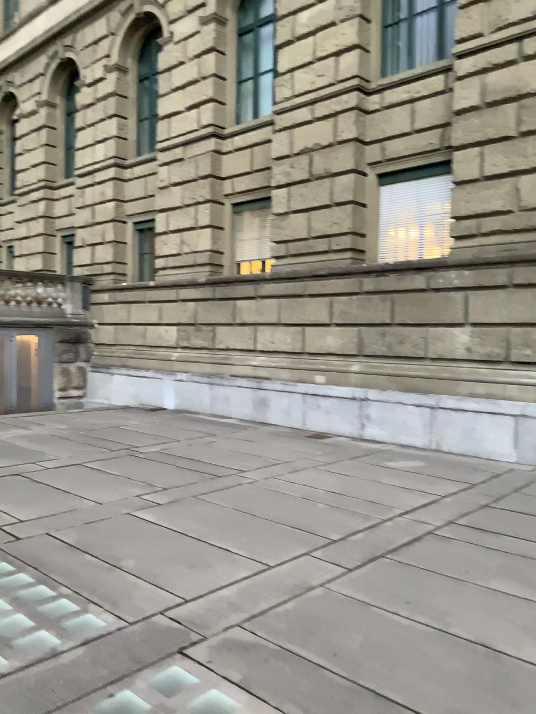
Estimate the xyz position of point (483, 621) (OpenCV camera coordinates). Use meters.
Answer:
(1.19, 1.51, 3.27)

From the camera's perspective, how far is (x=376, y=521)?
4922 mm

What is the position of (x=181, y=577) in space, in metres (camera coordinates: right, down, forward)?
(-0.55, 1.46, 3.79)

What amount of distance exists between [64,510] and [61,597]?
5.33 ft

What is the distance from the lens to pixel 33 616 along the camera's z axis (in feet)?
10.5

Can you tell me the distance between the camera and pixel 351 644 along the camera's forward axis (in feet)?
9.86

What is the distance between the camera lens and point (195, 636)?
305 cm

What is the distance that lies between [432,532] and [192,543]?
1886 mm

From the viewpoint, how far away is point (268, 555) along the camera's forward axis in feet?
13.8

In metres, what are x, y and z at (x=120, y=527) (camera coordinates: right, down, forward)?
(-1.15, 1.39, 4.64)

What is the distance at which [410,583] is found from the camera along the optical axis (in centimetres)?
378

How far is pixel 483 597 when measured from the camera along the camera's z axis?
3.60m

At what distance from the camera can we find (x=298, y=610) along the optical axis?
337 centimetres

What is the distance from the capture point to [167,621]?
3.20m
